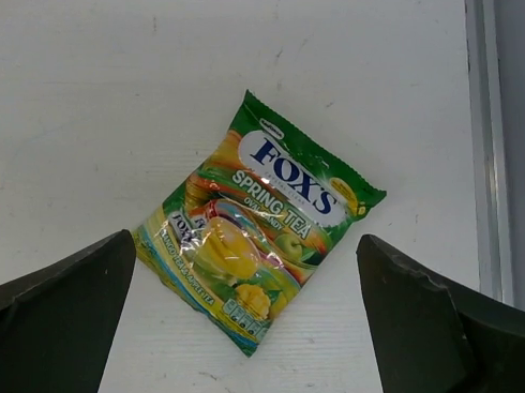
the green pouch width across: 0.16 m.
